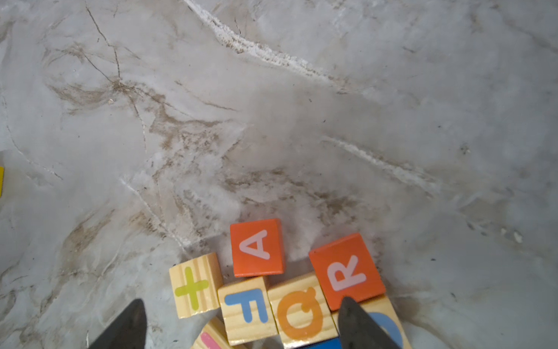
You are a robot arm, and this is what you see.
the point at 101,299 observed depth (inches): 6.9
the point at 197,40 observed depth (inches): 7.7
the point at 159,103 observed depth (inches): 7.6
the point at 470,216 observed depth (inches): 6.0
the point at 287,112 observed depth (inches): 6.9
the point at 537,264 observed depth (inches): 5.7
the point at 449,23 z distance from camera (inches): 6.6
